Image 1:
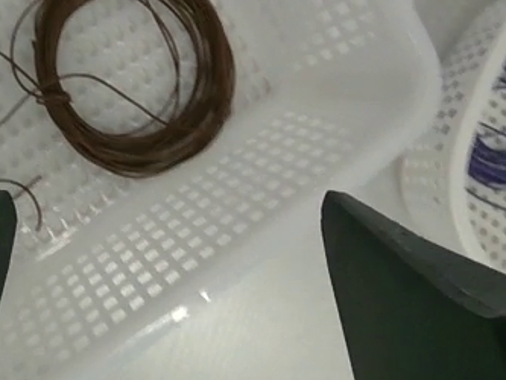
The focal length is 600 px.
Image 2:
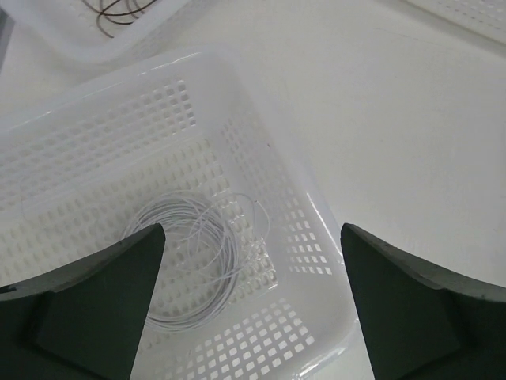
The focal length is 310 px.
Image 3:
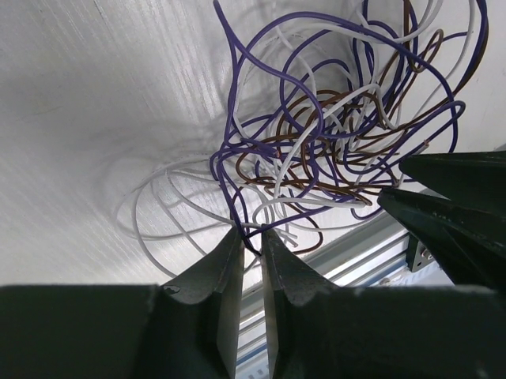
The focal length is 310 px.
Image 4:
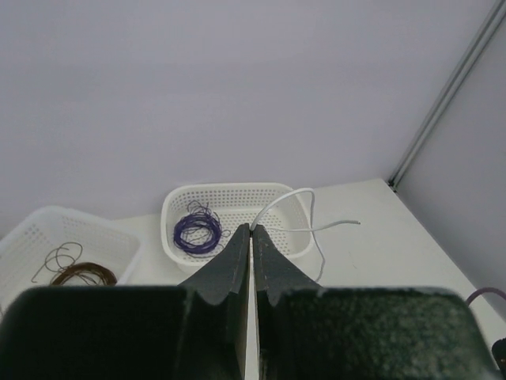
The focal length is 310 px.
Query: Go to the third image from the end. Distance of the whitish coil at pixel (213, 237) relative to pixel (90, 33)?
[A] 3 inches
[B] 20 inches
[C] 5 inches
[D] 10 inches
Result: D
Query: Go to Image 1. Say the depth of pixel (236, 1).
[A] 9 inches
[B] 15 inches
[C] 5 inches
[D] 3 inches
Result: B
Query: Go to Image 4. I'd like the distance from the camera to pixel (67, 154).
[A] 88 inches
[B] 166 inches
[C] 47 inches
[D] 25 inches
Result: D
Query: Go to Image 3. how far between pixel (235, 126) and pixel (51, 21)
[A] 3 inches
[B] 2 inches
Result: A
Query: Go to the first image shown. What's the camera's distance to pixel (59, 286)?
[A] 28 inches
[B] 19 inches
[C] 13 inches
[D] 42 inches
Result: C
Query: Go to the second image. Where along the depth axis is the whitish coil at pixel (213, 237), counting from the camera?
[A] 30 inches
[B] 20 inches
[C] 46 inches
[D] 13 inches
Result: D
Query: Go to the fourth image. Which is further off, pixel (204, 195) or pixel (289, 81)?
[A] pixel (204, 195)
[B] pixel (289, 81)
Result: A
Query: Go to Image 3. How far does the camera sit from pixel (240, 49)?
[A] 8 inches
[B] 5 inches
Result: B
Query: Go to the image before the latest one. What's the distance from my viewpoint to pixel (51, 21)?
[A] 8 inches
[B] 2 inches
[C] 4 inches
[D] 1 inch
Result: C
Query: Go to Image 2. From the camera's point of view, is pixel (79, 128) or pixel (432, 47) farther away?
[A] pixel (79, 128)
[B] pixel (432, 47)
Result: B
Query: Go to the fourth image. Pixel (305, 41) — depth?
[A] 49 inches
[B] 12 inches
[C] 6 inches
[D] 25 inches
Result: D
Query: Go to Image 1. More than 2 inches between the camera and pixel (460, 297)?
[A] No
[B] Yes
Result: B
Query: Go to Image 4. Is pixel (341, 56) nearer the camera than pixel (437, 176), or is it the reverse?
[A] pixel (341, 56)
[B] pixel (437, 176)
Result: A
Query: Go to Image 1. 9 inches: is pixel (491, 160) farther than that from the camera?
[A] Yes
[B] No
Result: A
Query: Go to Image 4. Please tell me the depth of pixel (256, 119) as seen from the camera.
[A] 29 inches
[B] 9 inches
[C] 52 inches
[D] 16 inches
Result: A
